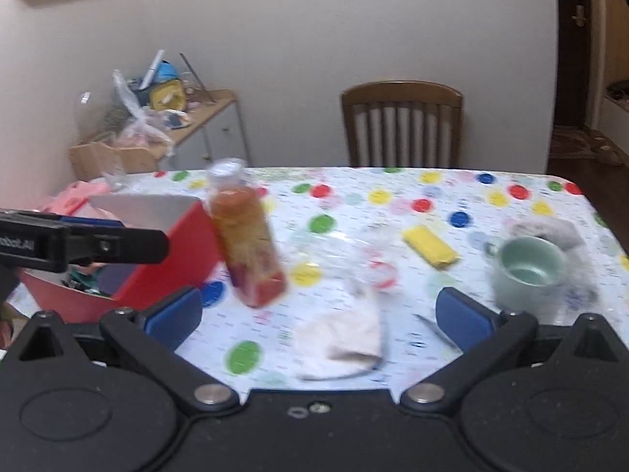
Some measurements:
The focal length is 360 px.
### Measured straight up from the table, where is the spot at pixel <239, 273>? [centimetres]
It's 5.9 centimeters up.

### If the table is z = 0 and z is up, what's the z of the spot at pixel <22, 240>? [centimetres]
It's 27.9 centimeters up.

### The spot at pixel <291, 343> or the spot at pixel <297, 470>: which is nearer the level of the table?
The spot at pixel <291, 343> is lower.

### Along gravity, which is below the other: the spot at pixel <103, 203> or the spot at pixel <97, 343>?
The spot at pixel <103, 203> is lower.

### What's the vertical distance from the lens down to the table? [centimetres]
The camera is at 33.8 centimeters.

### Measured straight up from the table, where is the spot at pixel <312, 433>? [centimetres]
It's 28.4 centimeters up.

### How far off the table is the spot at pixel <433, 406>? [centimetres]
It's 27.9 centimeters up.

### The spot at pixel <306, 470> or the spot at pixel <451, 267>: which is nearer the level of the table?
It's the spot at pixel <451, 267>.

